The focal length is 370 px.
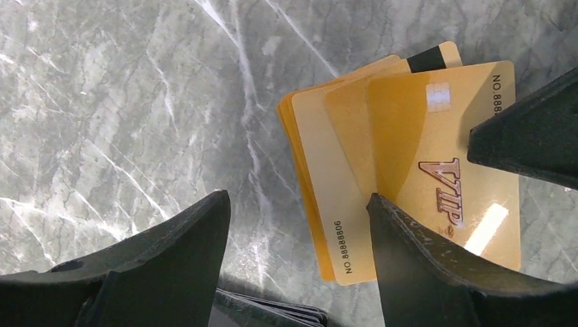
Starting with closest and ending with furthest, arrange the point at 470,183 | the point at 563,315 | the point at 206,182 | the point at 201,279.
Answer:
the point at 563,315
the point at 201,279
the point at 470,183
the point at 206,182

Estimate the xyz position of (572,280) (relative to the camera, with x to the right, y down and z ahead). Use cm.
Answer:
(12.9, 5.3, 15.9)

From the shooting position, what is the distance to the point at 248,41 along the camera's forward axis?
0.150 m

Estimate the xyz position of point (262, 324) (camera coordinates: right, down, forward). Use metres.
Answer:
(-0.012, 0.073, 0.171)

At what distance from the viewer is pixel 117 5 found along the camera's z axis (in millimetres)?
153

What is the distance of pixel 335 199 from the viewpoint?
155 mm

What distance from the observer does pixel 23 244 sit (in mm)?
184

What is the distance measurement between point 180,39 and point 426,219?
0.124m

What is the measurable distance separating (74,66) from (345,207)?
0.129 meters

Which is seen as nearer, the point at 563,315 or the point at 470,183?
the point at 563,315

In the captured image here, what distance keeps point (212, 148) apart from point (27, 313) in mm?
115

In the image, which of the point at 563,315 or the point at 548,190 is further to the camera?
the point at 548,190

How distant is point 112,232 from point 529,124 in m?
0.177

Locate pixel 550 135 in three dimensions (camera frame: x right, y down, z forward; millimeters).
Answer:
(83, -9, 110)

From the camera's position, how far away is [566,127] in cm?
10.7

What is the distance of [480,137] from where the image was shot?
12.6cm

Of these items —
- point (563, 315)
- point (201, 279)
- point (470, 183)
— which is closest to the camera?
point (563, 315)

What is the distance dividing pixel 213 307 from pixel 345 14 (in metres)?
0.139

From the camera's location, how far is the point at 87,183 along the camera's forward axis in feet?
0.567

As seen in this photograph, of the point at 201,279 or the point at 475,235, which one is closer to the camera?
the point at 201,279

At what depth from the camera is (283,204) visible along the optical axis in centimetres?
16.4

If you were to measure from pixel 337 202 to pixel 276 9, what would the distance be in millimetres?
81

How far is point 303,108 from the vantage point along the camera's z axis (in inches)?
5.79
